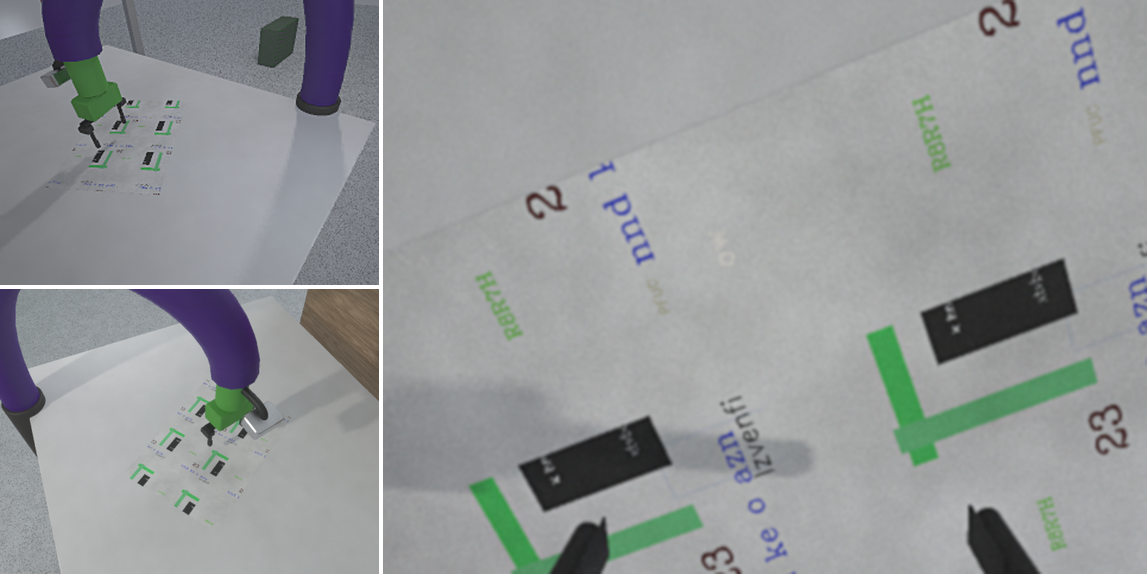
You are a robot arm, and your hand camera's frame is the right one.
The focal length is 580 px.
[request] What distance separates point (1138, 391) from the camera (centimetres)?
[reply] I'd say 13.7 cm.
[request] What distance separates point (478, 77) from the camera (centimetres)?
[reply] I'd say 12.3 cm.
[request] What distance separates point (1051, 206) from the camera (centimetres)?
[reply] I'd say 12.8 cm.
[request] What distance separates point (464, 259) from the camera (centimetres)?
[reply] I'd say 13.0 cm.
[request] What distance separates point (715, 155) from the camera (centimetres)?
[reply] I'd say 12.6 cm.
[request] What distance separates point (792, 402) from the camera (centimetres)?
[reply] I'd say 13.7 cm.
